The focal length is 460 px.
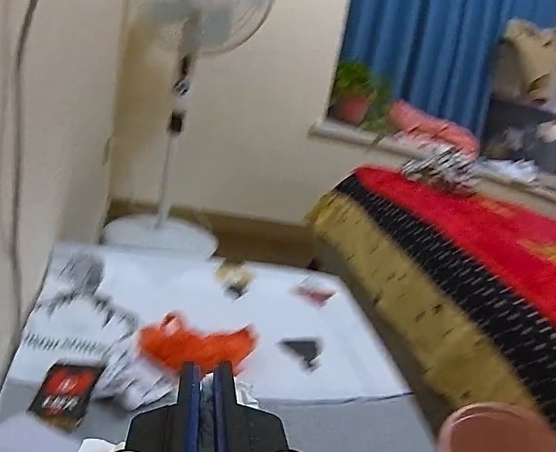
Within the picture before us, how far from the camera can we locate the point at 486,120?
2653mm

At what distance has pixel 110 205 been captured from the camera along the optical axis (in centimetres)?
166.6

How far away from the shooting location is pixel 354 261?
119.7 centimetres

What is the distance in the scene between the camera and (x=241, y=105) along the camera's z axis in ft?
5.48

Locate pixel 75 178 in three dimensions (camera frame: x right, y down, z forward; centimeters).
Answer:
(-38.0, -9.6, 80.1)

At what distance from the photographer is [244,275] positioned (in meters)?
0.73

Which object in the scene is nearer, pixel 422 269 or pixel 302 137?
pixel 422 269

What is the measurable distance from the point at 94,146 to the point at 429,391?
93.0cm

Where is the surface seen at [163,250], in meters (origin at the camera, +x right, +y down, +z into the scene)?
(-0.367, 0.076, 1.430)

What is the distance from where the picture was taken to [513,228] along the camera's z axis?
1058mm

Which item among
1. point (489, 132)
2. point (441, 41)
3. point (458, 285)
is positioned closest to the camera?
point (458, 285)

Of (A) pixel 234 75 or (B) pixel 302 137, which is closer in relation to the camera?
(A) pixel 234 75

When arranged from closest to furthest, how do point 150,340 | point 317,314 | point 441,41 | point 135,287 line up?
point 150,340, point 135,287, point 317,314, point 441,41

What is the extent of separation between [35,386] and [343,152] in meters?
1.62

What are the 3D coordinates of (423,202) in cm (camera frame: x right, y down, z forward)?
(35.3, -5.9, 106.1)

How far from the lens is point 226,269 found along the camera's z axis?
2.383ft

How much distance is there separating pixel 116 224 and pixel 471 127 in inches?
86.46

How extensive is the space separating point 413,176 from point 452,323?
55.8 centimetres

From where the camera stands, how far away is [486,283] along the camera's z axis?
741 mm

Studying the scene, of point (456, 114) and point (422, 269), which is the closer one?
point (422, 269)

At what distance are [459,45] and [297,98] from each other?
139.5 cm

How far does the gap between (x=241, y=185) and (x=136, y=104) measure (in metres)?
0.52

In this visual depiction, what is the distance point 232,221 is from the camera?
6.038 feet
